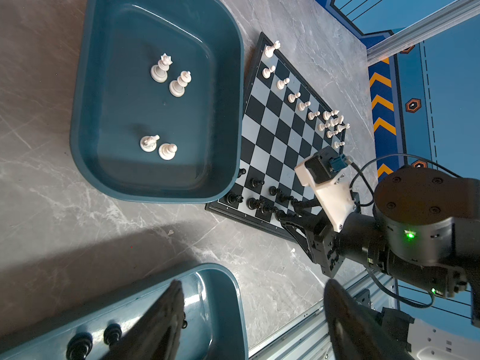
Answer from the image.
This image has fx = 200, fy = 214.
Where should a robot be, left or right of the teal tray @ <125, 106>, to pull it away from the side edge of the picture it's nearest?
right
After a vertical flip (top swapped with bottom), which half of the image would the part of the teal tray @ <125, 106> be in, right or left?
left
